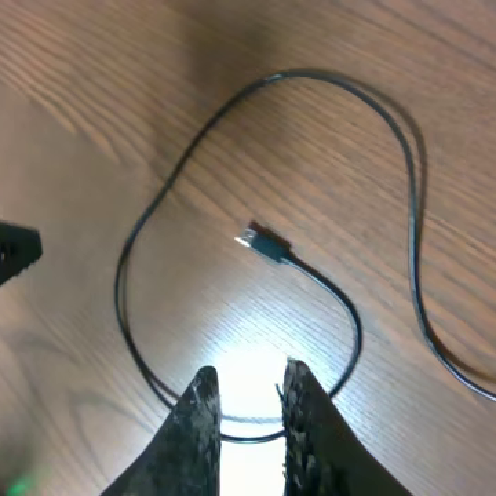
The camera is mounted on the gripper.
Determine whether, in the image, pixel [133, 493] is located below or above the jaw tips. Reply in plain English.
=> Pixel [133, 493] appears below the jaw tips in the image.
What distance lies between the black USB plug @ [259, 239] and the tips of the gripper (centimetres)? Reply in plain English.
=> Around 25.9 cm to the black USB plug @ [259, 239].
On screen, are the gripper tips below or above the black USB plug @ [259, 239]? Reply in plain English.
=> In the image, the gripper tips are below the black USB plug @ [259, 239].
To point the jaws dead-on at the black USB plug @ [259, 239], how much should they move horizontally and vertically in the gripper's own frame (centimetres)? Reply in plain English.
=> The alignment correction needed for the black USB plug @ [259, 239] in gripper coordinates is 1.3 cm to the right and 6.9 cm down.
